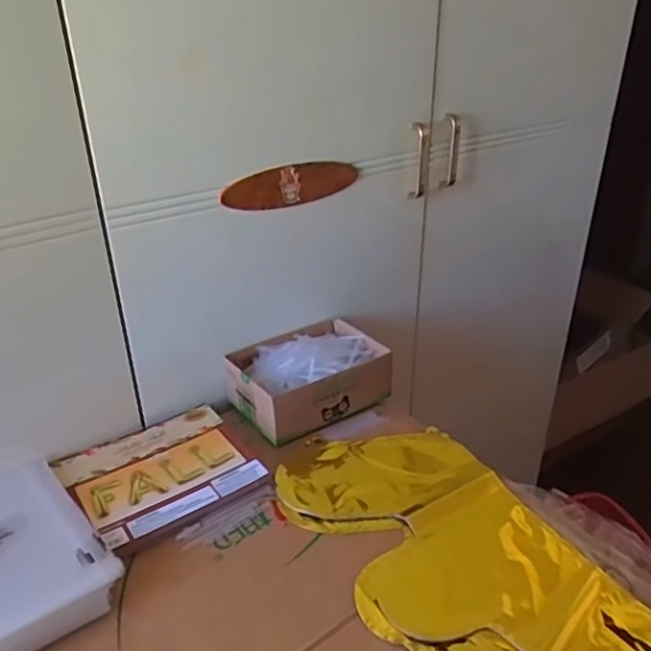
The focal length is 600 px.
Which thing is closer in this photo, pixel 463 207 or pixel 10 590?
pixel 10 590

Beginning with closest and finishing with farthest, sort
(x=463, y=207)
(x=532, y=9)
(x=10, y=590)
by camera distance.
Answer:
(x=10, y=590), (x=532, y=9), (x=463, y=207)

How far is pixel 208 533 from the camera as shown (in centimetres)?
60.3

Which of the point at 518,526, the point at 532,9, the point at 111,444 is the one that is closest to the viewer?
the point at 518,526

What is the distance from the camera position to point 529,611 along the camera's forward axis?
1.711 ft

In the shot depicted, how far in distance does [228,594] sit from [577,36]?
105.6 centimetres

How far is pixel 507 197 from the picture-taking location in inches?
52.01

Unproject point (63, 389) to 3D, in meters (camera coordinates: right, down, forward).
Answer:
(-0.308, 0.075, 0.702)

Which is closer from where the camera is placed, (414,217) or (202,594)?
(202,594)

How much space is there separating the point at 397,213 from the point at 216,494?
469mm

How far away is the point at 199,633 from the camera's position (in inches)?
19.92

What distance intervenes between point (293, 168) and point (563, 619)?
0.55m

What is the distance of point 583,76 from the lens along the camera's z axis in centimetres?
108.4

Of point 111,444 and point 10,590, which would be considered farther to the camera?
point 111,444

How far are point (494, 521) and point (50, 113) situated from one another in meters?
0.67

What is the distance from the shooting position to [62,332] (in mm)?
703

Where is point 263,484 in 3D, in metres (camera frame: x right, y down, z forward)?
(-0.068, 0.175, 0.657)

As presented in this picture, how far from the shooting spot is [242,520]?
2.024ft

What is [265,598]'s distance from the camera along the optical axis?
21.11 inches

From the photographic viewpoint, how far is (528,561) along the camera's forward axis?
57.3 cm

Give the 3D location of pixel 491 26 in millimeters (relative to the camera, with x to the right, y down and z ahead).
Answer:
(317, -572, 1141)

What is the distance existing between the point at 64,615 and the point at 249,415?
0.32 m
